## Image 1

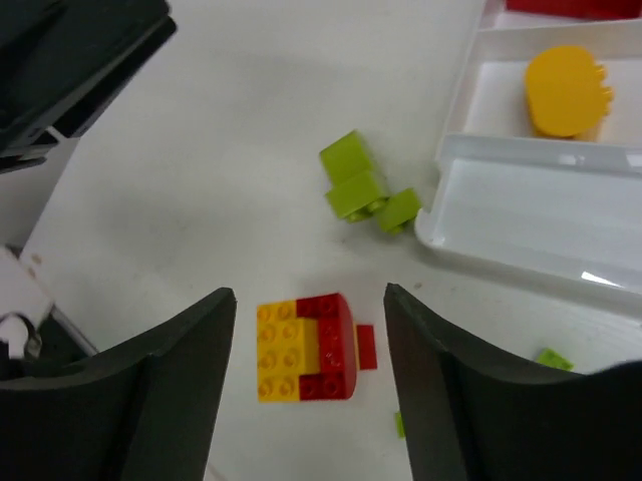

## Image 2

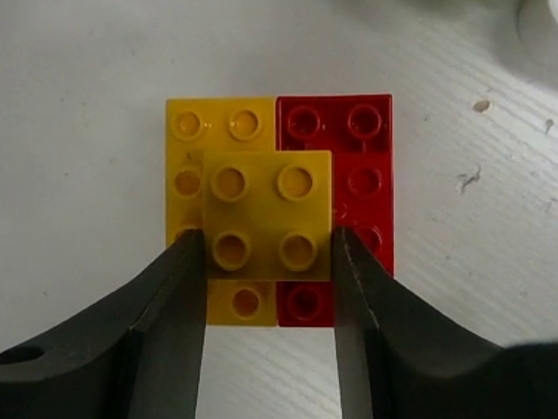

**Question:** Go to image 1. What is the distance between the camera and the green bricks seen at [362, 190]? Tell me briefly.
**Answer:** That's 9.6 inches.

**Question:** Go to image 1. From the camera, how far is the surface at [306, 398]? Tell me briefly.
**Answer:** Around 9.4 inches.

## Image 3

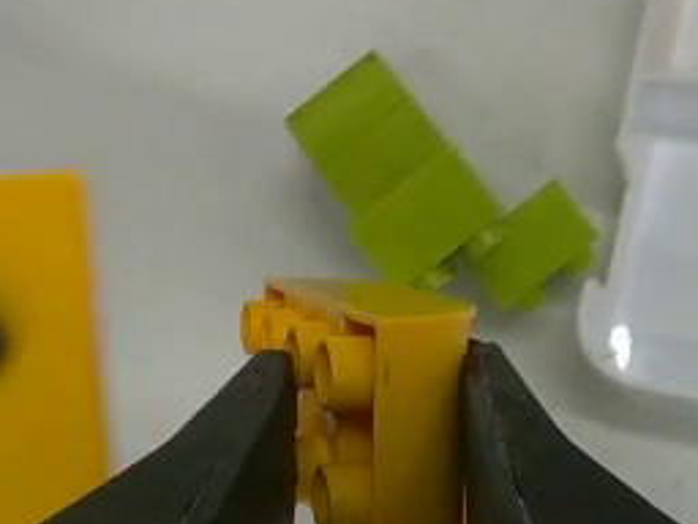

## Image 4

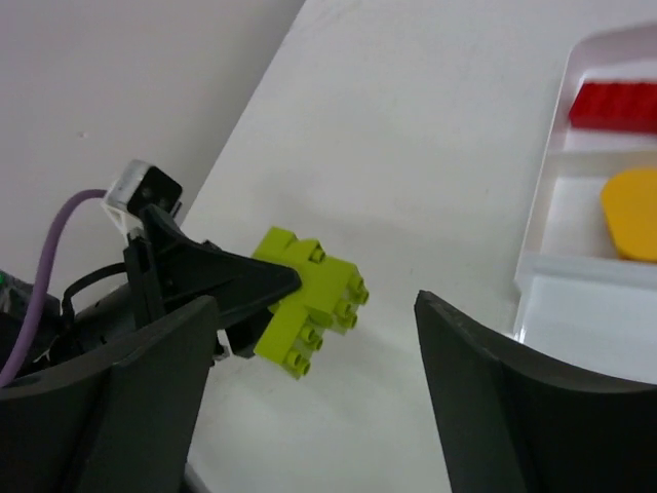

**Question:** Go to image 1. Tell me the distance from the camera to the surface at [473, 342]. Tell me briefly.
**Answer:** Around 3.5 inches.

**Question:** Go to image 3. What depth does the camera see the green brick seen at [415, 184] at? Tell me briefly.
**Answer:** Maybe 9.6 inches.

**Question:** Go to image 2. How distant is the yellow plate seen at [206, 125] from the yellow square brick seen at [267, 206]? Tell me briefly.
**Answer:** About 1.3 inches apart.

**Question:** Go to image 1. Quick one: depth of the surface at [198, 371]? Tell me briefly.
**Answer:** I'd say 4.2 inches.

